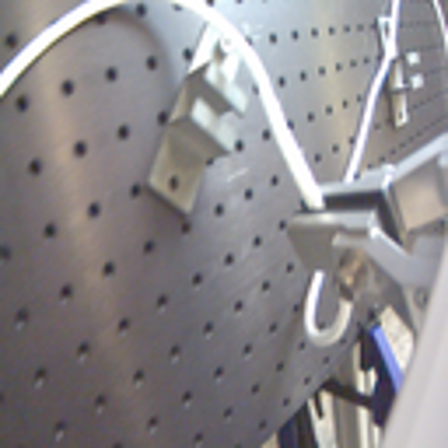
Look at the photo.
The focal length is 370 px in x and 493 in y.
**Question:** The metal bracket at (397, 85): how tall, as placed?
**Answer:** 2.9 centimeters

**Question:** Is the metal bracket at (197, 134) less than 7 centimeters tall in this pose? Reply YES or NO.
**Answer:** YES

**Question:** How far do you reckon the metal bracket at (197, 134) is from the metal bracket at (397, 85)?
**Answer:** 25.9 centimeters

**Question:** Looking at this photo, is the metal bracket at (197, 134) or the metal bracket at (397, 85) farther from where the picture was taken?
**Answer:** the metal bracket at (397, 85)

